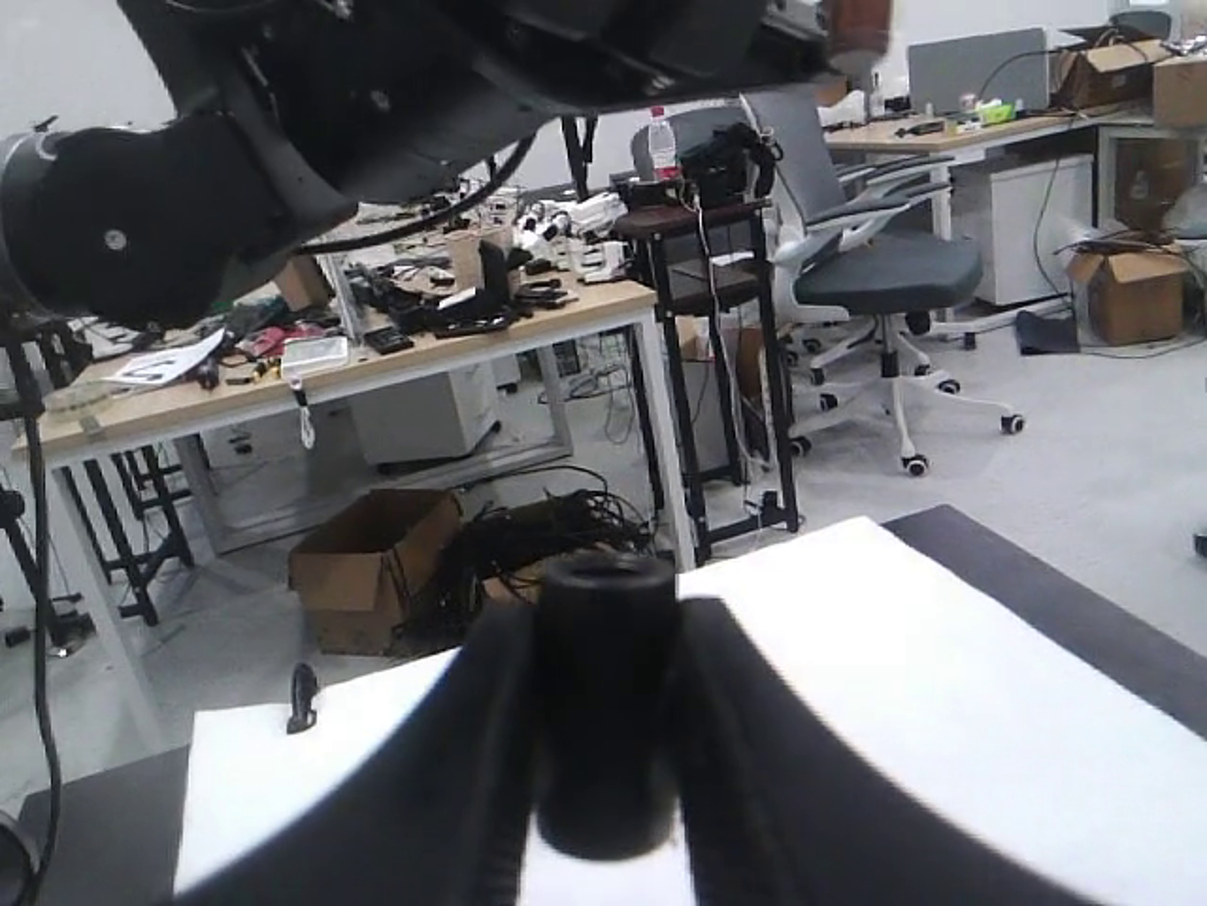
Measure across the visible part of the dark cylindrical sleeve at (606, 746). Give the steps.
Physical span: about 3.4 cm
Opposite edges: (606, 552), (606, 861)
Apparent span = 861 - 552 = 309 px
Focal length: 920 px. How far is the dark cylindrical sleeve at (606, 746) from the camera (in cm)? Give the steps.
Depth = focal length * physical span / apparent span = 920 * 3.4 / 309 = 10.1 cm
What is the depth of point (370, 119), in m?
0.236
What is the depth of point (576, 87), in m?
0.190
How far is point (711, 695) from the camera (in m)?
0.093
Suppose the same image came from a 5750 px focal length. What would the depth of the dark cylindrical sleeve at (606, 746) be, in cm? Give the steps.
Depth = focal length * physical span / apparent span = 5750 * 3.4 / 309 = 63.3 cm
